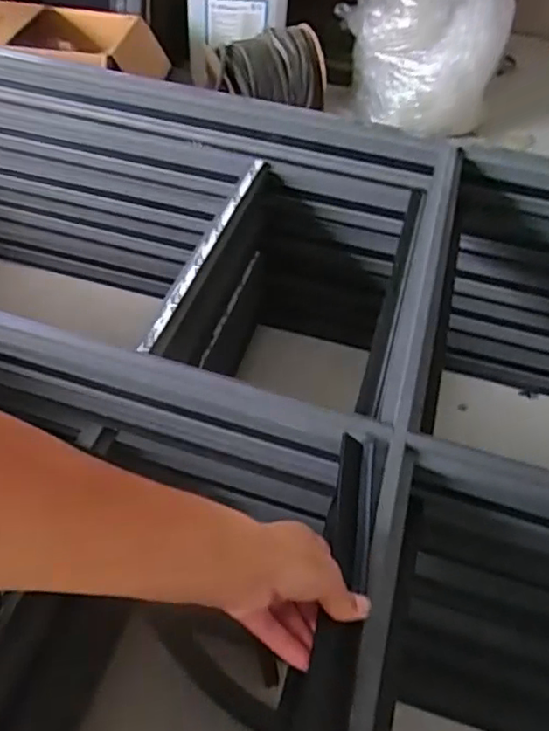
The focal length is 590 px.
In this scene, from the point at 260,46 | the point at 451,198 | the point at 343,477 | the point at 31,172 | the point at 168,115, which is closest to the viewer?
the point at 343,477

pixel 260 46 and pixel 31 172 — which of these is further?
pixel 260 46

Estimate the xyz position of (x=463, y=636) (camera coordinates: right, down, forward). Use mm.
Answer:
(205, 294, 654)

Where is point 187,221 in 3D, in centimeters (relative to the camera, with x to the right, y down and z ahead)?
(-16.5, -27.3, 109.7)

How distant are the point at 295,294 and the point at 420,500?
626 mm

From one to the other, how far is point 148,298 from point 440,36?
104.2cm

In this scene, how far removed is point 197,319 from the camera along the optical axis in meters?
0.86

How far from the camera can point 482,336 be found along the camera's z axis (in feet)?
3.47

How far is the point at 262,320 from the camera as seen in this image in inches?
45.91

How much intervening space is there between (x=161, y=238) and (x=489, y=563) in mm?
830

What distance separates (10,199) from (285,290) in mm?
594

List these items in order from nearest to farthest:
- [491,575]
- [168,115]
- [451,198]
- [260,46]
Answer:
1. [491,575]
2. [451,198]
3. [168,115]
4. [260,46]

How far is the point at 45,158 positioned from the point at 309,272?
55.4 cm

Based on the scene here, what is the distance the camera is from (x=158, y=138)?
3.377ft

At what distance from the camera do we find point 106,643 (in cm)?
60.3

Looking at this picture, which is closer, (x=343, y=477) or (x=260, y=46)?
(x=343, y=477)

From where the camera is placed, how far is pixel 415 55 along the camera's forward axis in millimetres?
1487

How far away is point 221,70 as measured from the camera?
1.51m

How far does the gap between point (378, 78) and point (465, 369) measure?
99.3 centimetres

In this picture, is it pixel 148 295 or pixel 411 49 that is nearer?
pixel 148 295

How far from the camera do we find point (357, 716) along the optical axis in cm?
38.9

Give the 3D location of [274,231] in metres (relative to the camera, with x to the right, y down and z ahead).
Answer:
(-0.001, -0.239, 1.037)

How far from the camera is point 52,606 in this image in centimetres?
56.7
